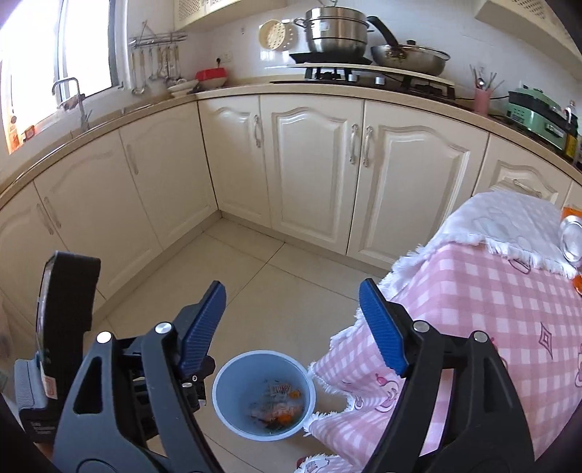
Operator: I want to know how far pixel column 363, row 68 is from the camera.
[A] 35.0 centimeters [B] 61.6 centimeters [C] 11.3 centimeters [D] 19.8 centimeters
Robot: B
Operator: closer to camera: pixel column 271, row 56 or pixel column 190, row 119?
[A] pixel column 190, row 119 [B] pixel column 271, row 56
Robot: A
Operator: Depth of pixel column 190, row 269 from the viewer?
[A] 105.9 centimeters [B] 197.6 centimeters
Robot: A
